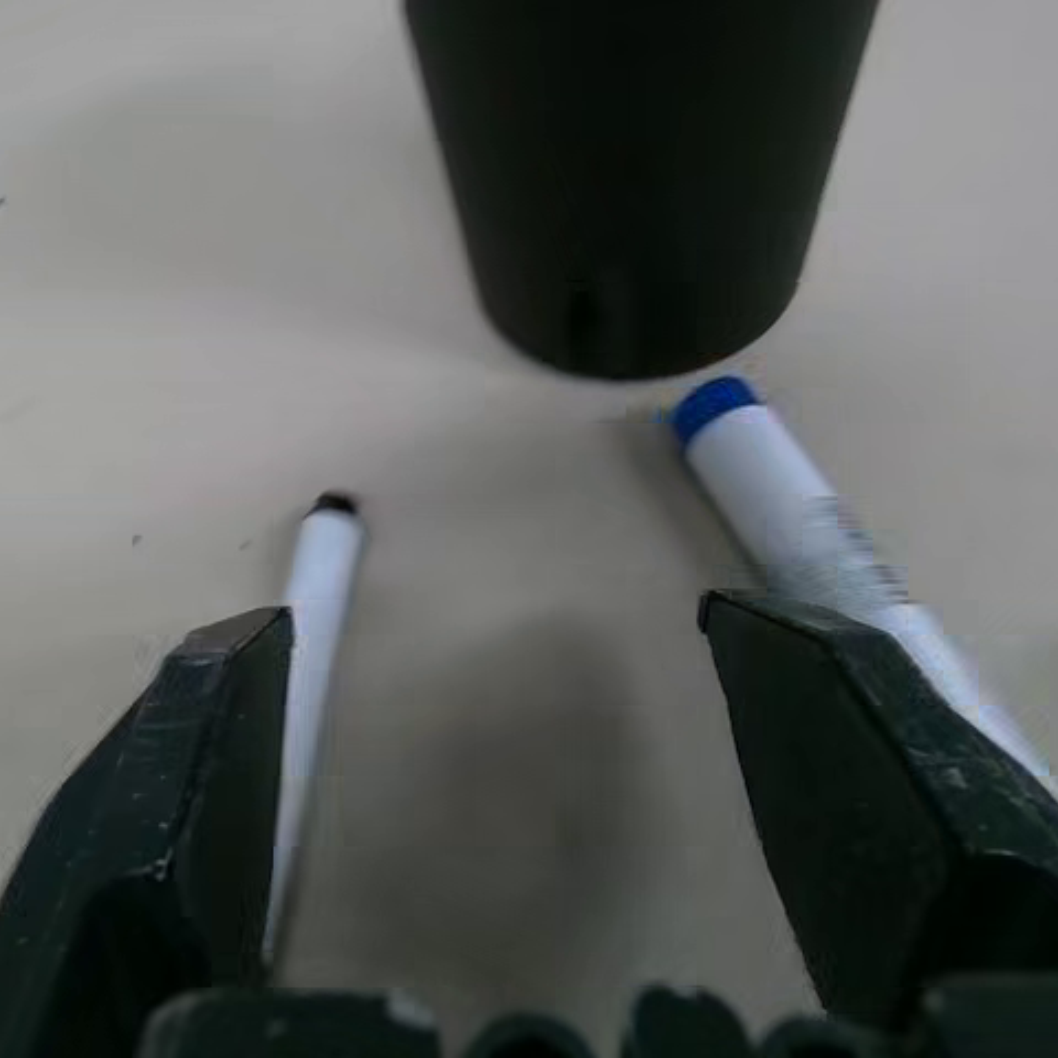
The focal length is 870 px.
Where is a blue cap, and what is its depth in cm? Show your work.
Location: (726, 395)
Opposite edges: (674, 427), (746, 383)
Apparent size = √((746 − 674)² + (427 − 383)²) = 84 px
Physical size ≈ 1.3 cm
Distance from the camera = focal length × physical size ÷ apparent size = 870 × 1.3 ÷ 84 = 13.5 cm
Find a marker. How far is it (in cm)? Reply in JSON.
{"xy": [333, 530], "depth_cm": 13.7}
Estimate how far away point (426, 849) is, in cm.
11.2
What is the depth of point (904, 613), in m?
0.11
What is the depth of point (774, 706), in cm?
8.9
